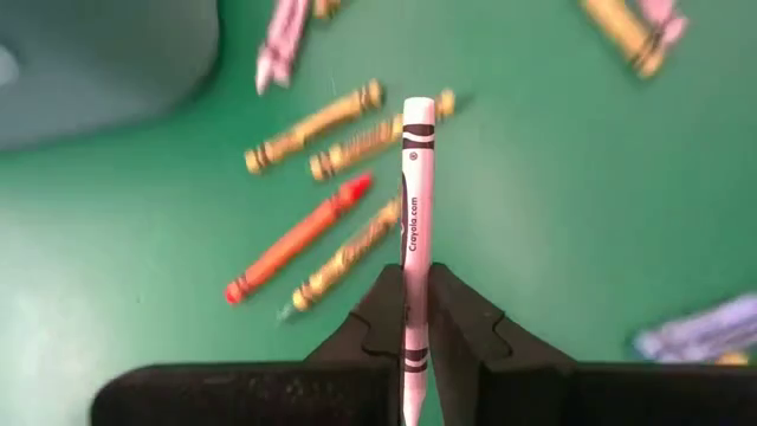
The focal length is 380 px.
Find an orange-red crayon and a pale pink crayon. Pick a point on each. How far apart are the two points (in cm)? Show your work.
Orange-red crayon: pixel (343, 200), depth ≈ 18.8 cm
Pale pink crayon: pixel (277, 53), depth ≈ 20.3 cm
Difference in the image plane ≈ 8.7 cm
Depth difference = 20.3 - 18.8 = 1.5 cm
Straight-line distance = √(difference in the image plane² + depth difference²) = √(8.7² + 1.5²) = 8.8 cm
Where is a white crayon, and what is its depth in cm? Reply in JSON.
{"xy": [419, 114], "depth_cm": 10.0}
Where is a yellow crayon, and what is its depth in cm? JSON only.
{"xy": [329, 161], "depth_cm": 19.3}
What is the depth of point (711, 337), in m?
0.16
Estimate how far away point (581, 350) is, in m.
0.17
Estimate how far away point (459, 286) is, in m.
0.09
